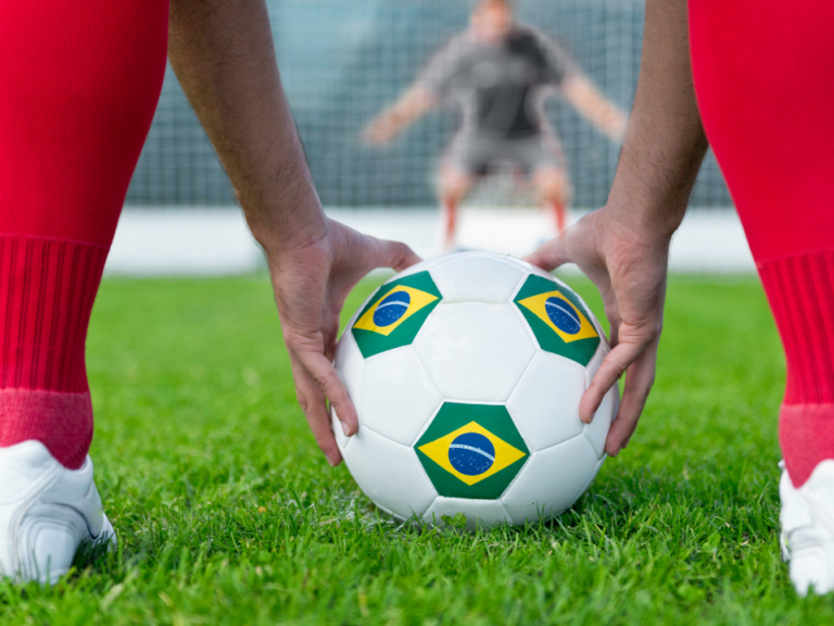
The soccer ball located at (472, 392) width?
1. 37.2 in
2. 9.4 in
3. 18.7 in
2
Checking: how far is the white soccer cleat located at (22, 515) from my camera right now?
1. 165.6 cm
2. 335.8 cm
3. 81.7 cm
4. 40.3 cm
3
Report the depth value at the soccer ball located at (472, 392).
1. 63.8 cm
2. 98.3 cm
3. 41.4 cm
2
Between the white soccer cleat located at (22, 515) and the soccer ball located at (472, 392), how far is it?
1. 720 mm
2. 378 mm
2
